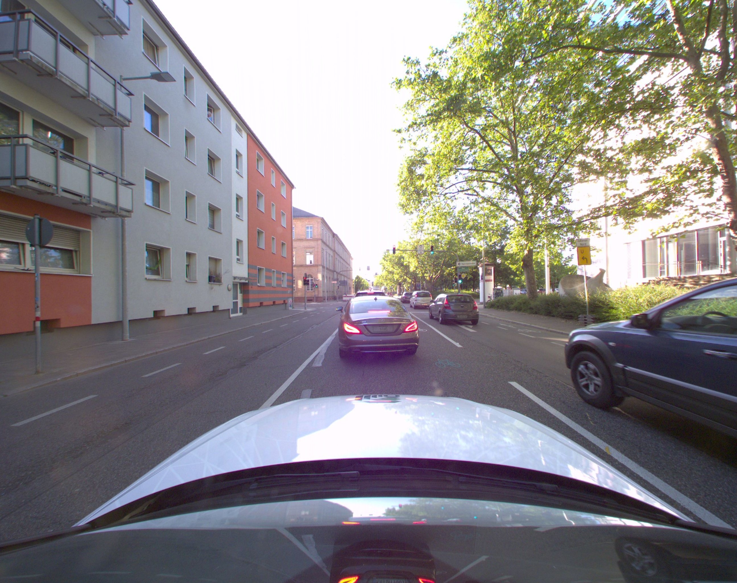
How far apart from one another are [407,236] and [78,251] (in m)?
42.4

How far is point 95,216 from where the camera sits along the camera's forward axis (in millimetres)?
8179

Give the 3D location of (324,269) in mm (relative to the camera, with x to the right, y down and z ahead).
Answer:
(-8394, -3461, 47308)

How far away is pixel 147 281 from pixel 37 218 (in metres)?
3.64

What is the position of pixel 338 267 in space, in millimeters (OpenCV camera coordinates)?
(-7850, -4844, 61335)

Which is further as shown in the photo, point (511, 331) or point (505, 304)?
point (505, 304)

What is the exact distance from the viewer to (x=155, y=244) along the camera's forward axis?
1059 cm

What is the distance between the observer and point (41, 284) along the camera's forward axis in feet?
22.9

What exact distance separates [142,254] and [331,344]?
796cm

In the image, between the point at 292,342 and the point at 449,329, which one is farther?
the point at 449,329

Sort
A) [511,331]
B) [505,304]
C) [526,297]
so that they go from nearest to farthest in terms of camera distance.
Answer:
1. [511,331]
2. [526,297]
3. [505,304]

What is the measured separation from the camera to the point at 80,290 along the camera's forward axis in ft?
26.0

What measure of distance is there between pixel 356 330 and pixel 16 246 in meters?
8.80

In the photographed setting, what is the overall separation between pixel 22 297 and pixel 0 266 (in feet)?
2.66

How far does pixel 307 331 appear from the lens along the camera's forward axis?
11166 mm

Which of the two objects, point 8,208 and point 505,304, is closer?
point 8,208

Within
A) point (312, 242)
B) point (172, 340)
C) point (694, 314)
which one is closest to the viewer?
point (694, 314)

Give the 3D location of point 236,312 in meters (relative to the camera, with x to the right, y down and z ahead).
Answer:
(-8.63, 1.41, 17.32)

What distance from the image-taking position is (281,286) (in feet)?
80.0

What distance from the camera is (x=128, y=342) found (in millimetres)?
8914

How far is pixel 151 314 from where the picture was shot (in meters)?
10.3

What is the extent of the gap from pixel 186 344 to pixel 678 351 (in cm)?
1106

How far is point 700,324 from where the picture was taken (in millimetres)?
2789
